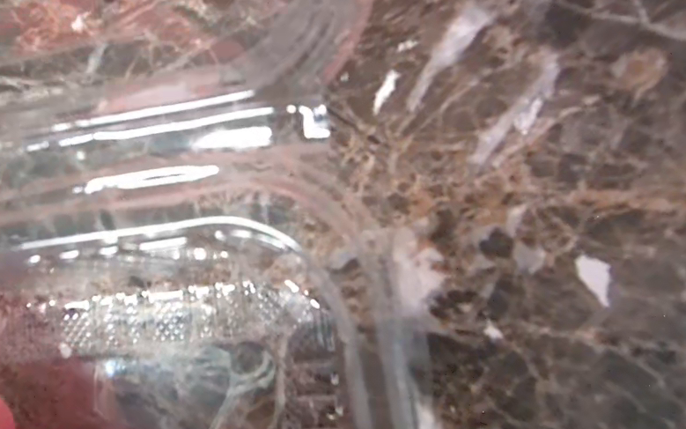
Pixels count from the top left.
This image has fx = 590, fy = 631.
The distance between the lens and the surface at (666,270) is 0.120 m.
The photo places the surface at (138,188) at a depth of 0.129 m.
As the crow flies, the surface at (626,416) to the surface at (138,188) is 0.103 m.
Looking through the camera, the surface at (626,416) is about 0.121 m away.
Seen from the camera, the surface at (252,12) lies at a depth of 0.126 m.
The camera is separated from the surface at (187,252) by 0.128 m.
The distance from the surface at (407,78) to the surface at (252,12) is 0.036 m.
